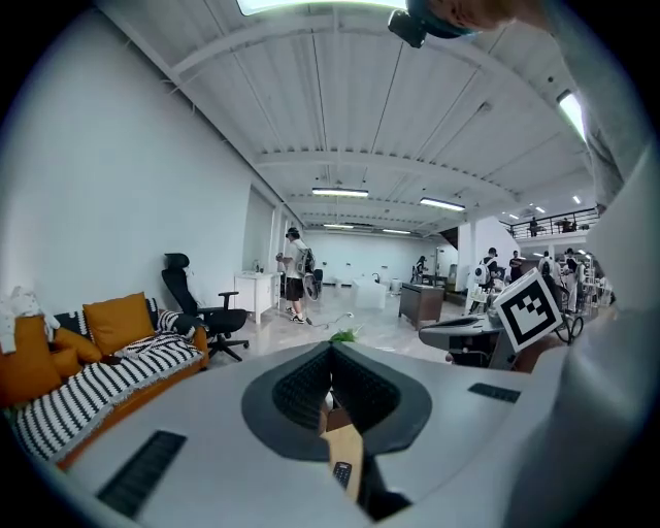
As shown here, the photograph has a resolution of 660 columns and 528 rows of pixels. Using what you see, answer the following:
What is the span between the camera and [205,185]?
4.970ft

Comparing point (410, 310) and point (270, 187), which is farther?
point (270, 187)

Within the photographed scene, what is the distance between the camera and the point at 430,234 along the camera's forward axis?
4922mm

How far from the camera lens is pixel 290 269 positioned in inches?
99.57

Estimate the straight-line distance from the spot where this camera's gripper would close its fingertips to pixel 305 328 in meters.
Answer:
2.510

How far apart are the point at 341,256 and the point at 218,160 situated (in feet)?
13.718

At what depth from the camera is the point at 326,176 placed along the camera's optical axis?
3089 millimetres

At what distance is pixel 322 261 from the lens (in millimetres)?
5194

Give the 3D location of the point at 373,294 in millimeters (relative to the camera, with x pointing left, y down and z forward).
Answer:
(-1183, 719, 3905)

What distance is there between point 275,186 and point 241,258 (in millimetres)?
1948

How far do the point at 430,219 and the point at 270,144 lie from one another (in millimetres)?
4871

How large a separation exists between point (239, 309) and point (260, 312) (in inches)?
34.51

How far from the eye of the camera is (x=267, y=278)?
269.2cm

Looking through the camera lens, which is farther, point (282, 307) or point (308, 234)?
point (308, 234)

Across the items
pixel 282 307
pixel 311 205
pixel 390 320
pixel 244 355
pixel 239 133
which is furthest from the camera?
pixel 311 205

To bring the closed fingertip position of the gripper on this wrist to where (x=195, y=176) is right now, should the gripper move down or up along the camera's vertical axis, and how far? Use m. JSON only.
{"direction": "up", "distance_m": 1.096}

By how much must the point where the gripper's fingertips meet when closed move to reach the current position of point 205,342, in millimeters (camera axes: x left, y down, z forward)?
(984, 556, 872)

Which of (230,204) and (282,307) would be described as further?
(282,307)

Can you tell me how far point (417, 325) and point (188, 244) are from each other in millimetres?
3494

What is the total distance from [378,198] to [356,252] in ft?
6.112

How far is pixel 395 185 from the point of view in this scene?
10.231 ft

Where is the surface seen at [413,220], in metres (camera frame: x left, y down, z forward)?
(-2.869, -1.576, 4.770)

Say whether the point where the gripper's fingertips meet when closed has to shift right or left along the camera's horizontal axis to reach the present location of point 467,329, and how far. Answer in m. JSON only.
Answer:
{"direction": "right", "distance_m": 0.177}

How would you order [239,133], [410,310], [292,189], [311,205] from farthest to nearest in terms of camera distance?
[311,205] → [292,189] → [410,310] → [239,133]

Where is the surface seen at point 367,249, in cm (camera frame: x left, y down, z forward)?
(-131.9, -58.9, 508.0)

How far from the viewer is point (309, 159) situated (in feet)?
7.329

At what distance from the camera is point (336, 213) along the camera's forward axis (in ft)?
15.938
